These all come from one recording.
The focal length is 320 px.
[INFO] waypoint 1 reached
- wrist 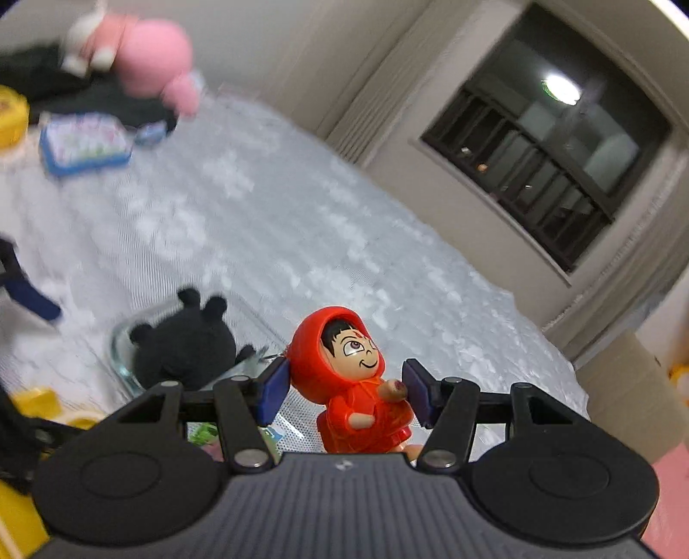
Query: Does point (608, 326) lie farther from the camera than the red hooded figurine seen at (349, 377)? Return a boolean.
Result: true
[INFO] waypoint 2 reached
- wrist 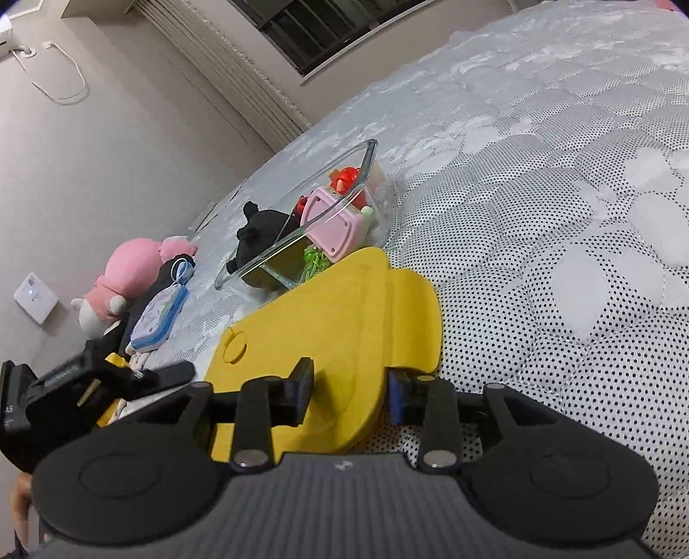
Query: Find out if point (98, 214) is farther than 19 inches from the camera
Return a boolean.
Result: true
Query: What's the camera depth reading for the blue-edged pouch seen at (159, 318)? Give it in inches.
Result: 20.9
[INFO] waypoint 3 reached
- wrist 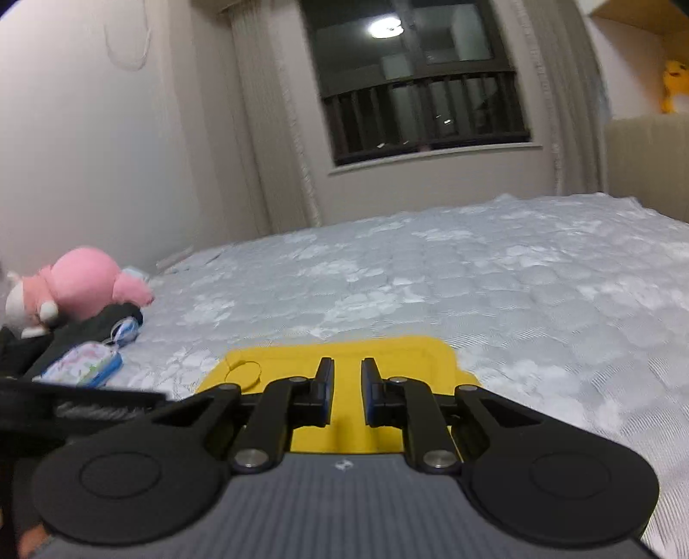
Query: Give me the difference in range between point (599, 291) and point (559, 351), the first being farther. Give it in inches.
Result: 2.8
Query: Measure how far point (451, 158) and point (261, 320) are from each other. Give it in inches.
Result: 70.9
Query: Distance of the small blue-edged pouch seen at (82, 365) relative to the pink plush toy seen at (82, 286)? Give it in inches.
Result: 15.7
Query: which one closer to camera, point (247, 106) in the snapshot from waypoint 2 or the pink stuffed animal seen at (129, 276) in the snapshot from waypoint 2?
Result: pink stuffed animal seen at (129, 276) in the snapshot from waypoint 2
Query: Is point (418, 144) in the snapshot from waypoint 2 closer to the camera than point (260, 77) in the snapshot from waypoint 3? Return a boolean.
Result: true
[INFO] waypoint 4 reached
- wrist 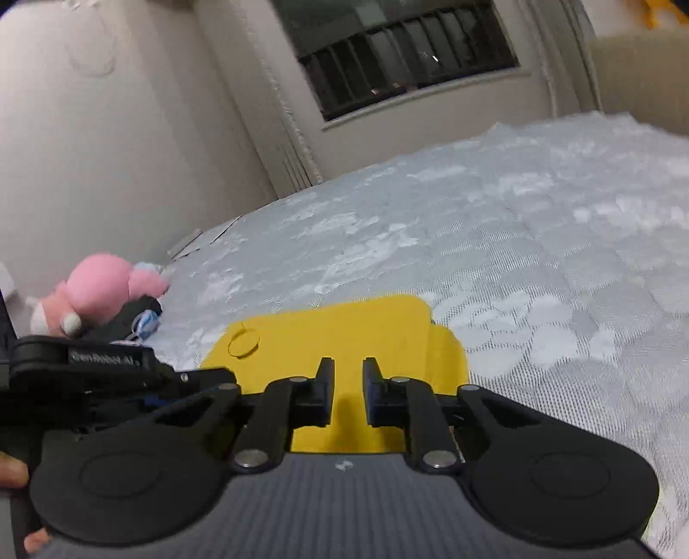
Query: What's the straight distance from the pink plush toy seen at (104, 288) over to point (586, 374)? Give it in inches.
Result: 39.0
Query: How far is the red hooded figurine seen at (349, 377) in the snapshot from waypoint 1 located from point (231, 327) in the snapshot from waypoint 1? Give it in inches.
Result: 8.9
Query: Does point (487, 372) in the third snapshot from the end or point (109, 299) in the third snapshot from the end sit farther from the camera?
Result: point (109, 299) in the third snapshot from the end
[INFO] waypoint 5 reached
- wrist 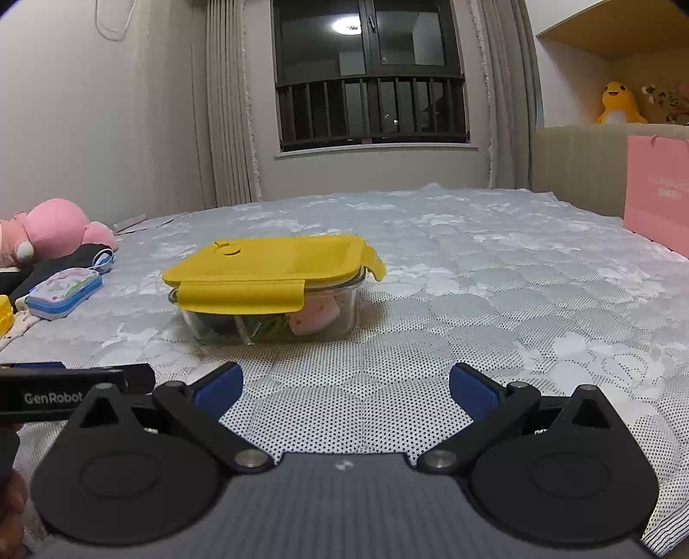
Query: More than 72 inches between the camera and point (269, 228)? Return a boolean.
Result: false
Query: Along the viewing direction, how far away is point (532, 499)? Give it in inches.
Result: 1.5
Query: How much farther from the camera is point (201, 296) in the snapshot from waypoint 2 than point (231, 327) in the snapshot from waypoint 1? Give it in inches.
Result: 8.2
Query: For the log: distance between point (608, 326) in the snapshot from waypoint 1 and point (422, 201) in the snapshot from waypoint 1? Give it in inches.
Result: 60.5
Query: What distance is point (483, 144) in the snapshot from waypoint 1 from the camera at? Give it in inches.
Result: 71.6
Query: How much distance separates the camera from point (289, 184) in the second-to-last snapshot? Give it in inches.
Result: 81.9
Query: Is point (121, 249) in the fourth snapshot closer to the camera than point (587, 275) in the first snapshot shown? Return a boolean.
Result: true
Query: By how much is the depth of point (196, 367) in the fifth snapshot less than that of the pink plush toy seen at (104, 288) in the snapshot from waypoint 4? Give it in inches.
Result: 17.9
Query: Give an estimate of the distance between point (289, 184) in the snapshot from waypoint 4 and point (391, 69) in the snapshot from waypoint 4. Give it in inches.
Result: 41.6
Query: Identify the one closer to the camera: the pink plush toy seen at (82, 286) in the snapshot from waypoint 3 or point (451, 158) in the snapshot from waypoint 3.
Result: pink plush toy seen at (82, 286) in the snapshot from waypoint 3
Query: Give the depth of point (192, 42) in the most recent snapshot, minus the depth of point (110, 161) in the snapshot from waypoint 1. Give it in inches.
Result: 48.9
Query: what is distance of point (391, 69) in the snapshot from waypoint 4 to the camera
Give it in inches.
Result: 67.6
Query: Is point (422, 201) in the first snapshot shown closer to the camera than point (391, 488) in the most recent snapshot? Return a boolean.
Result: false
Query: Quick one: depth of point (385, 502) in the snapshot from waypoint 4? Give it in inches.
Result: 1.8
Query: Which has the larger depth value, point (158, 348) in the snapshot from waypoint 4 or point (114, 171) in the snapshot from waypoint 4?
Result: point (114, 171) in the snapshot from waypoint 4
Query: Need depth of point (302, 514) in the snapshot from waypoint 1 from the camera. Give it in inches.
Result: 1.7
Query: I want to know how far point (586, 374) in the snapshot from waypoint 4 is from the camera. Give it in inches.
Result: 6.8
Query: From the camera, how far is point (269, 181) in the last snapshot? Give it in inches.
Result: 85.4
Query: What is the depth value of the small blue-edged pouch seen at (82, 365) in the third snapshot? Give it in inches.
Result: 14.5
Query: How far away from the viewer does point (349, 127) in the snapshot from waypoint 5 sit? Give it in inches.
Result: 83.5
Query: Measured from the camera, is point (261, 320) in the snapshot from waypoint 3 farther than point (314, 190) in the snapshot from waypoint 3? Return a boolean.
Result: false
